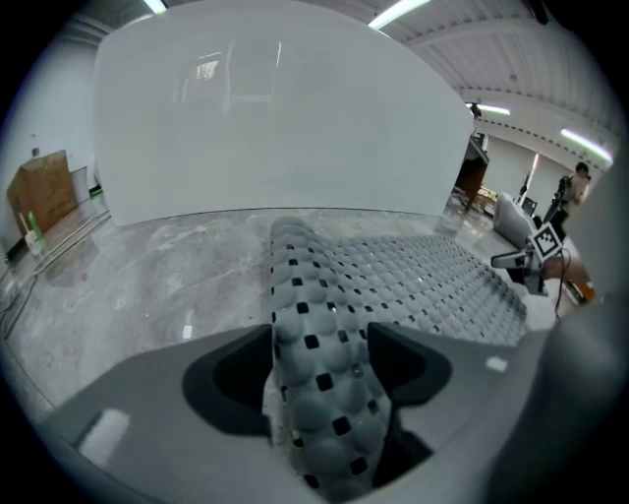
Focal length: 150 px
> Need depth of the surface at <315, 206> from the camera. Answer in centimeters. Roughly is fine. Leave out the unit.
40
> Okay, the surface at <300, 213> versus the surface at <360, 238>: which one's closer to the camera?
surface at <360, 238>
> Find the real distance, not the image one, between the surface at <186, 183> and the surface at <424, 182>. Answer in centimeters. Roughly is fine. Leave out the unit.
75
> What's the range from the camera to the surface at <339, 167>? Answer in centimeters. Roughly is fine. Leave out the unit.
36
